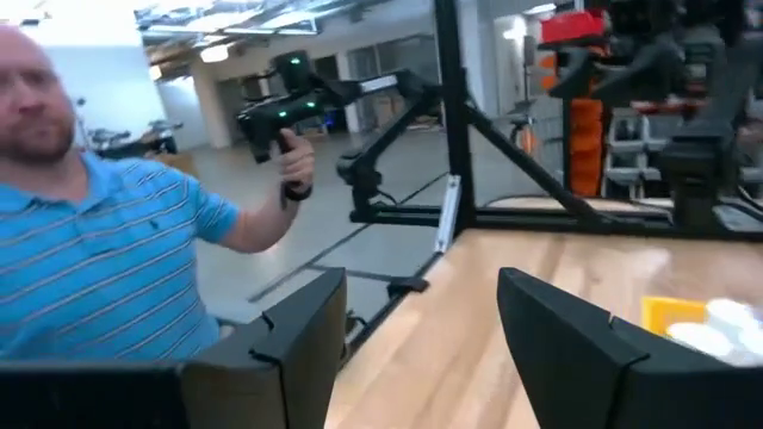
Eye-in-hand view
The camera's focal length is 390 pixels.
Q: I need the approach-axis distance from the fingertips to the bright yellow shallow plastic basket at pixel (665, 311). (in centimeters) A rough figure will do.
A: 21 centimetres.
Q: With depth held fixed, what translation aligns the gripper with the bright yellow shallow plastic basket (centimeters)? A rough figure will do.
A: It needs 25 centimetres right and 15 centimetres down.
